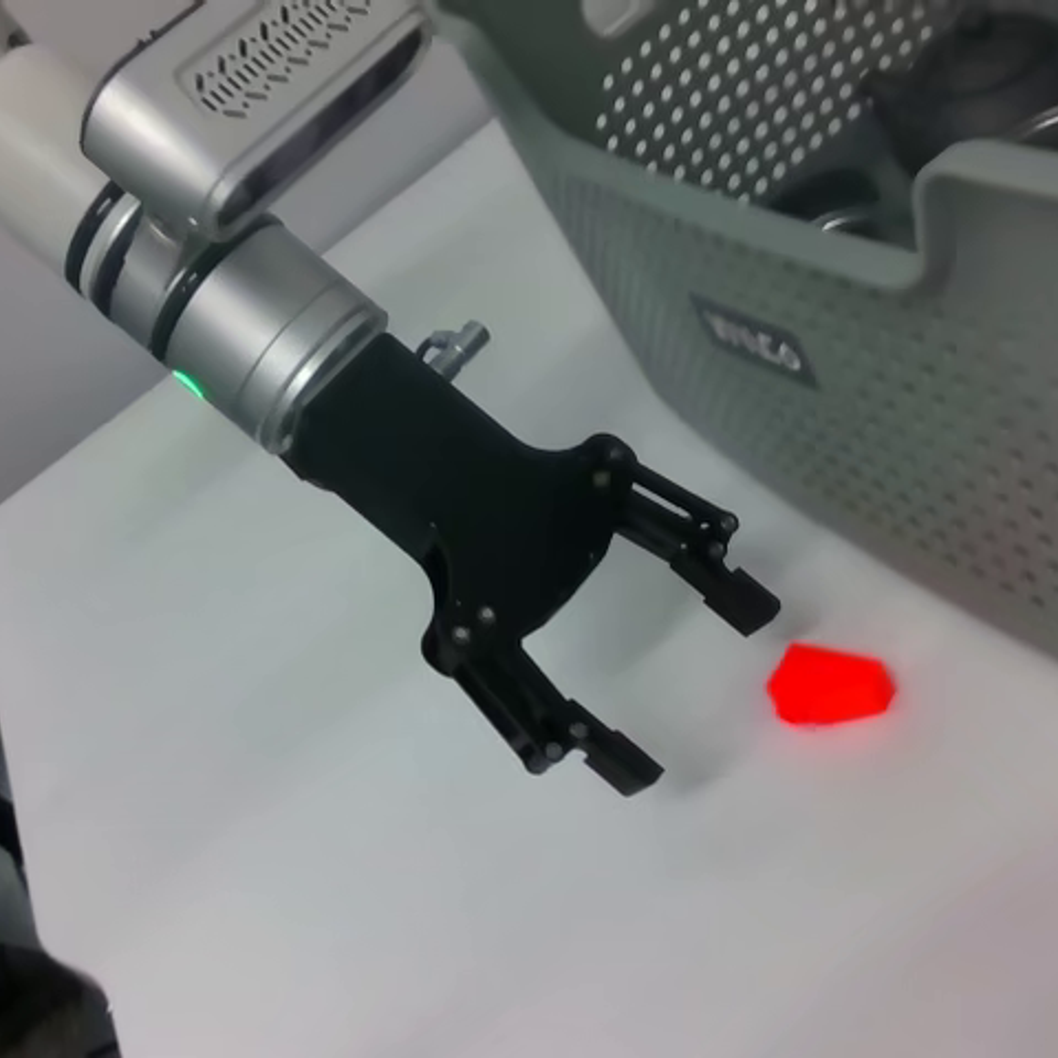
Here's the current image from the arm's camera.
Query: Planning a pinch grasp on the red block at (829, 686): how wide is it in millimetres?
Result: That'd be about 24 millimeters.
Query: Given the grey-green storage bin at (926, 331) and the red block at (829, 686), return the one closer to the camera.
Result: The grey-green storage bin is nearer.
